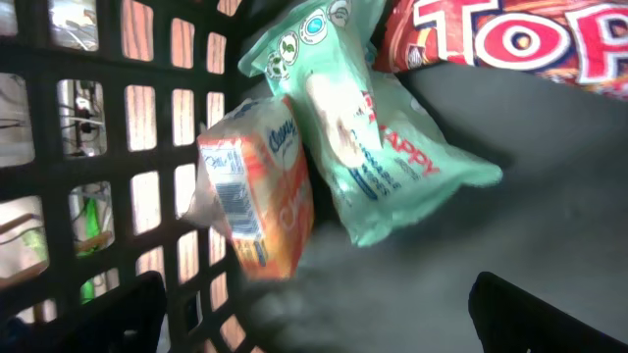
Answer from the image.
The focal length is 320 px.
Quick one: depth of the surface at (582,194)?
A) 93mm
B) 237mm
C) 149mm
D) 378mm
C)
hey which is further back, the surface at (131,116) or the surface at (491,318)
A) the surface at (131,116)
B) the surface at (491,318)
A)
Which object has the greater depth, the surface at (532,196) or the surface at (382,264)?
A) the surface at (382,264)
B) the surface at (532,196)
A)
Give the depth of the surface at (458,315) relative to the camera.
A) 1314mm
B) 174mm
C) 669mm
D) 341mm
B)
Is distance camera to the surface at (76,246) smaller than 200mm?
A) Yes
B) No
A)
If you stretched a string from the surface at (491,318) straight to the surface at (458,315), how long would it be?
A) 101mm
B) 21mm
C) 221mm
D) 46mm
A)
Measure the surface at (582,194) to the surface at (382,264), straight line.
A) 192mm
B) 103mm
B)
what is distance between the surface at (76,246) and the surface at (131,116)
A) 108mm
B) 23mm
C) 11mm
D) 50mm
D)
